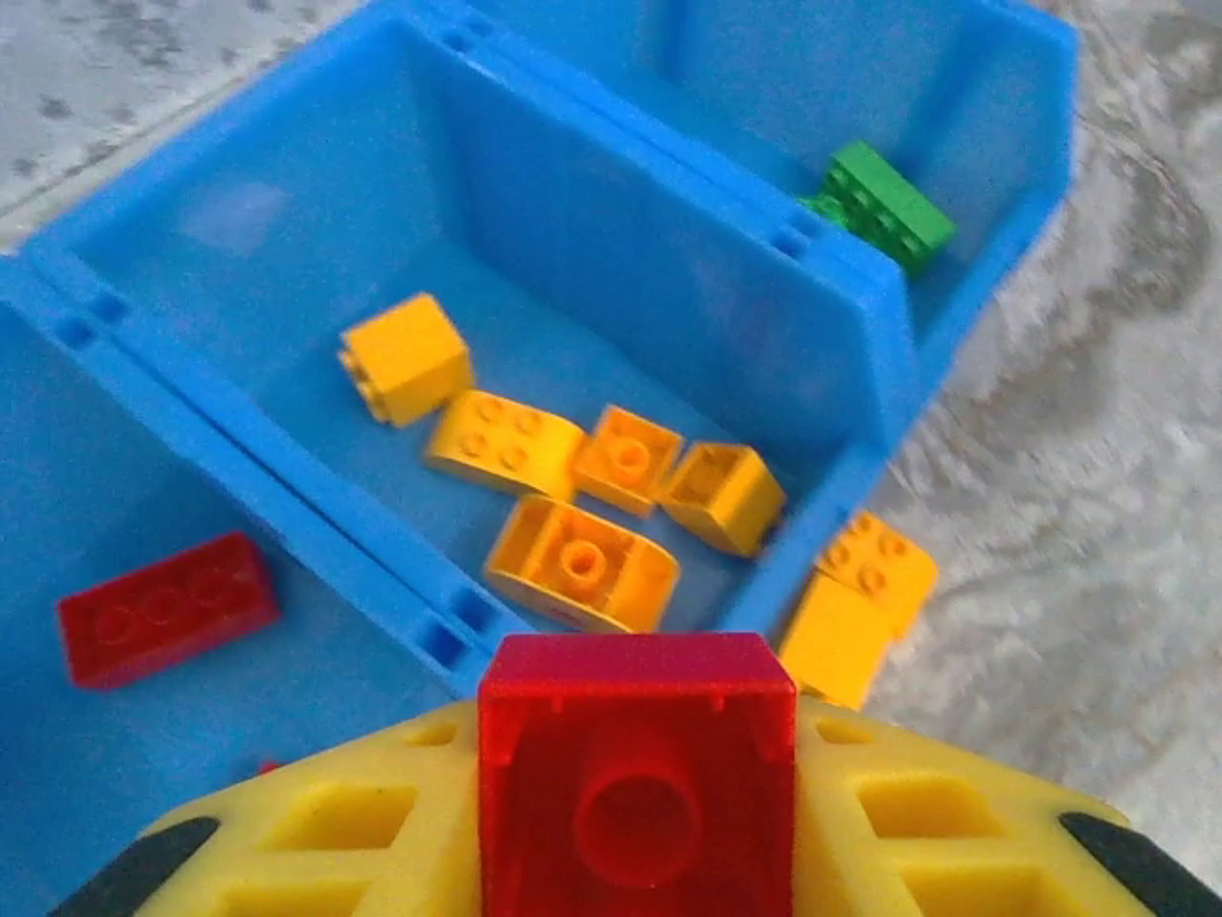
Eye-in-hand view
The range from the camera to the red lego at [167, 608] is 260mm.
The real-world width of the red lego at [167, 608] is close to 36mm.
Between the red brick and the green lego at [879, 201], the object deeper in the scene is the green lego.
